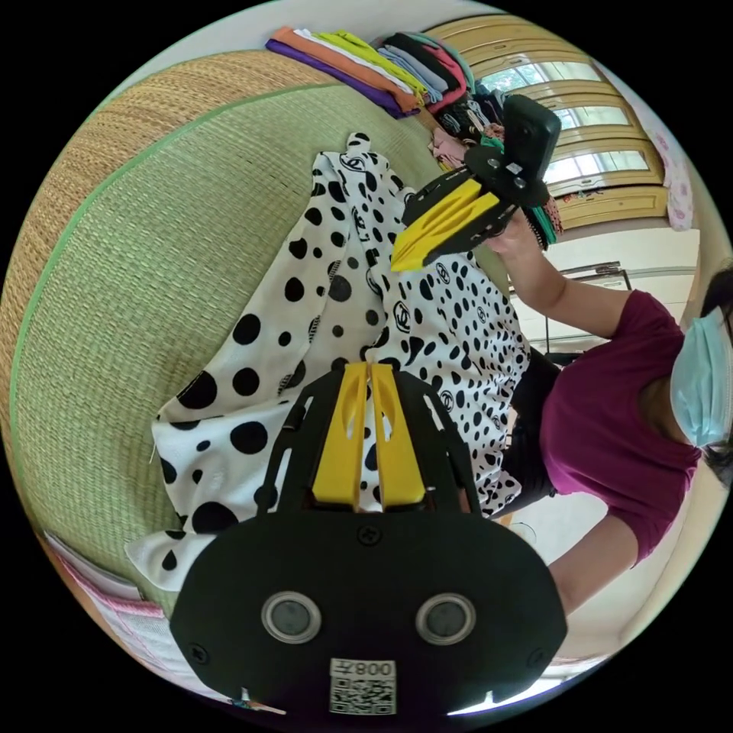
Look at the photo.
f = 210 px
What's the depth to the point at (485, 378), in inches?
~14.5 inches
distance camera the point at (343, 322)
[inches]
~7.8 inches
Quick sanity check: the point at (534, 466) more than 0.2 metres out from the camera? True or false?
True
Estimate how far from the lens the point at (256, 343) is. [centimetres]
~14.2 centimetres
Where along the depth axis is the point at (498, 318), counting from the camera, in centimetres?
~47.1 centimetres
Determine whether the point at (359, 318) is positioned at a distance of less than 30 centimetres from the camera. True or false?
True
